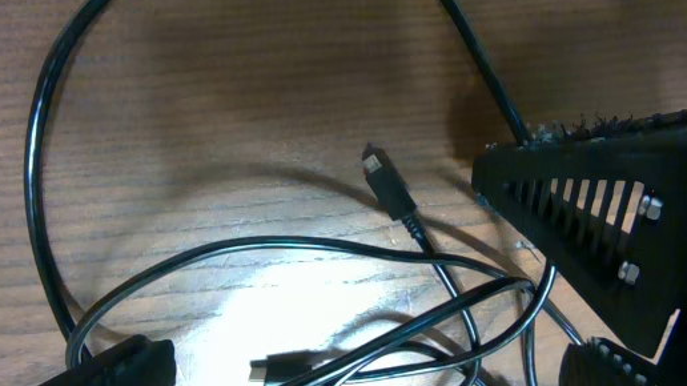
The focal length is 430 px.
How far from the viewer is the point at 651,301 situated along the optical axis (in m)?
0.108

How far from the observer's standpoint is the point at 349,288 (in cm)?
17.8

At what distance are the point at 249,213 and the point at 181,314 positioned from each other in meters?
0.048

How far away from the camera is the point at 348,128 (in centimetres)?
16.9

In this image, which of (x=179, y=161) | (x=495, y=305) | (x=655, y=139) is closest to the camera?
(x=655, y=139)

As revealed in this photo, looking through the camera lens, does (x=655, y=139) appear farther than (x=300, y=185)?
No

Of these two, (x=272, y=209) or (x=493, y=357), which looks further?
(x=493, y=357)

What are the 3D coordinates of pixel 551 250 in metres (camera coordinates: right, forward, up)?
(0.067, 0.135, -0.019)

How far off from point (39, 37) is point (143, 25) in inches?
1.30

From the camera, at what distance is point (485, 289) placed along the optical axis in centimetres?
16.9

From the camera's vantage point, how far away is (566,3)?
6.84 inches

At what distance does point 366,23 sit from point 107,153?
0.105 meters

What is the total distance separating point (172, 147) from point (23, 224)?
0.058m

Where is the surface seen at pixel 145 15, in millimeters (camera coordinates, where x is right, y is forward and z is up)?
(-68, 155, 61)

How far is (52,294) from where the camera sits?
0.161 metres

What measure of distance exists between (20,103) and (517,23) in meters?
0.184

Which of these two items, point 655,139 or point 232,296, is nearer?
point 655,139

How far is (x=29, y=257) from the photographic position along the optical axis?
16.1 centimetres

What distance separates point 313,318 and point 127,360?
0.101 metres

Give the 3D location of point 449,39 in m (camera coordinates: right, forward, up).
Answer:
(0.042, 0.169, 0.060)

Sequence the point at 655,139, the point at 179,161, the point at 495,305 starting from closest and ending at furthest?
the point at 655,139 → the point at 179,161 → the point at 495,305

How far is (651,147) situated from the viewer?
0.100m

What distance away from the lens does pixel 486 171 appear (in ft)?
0.496
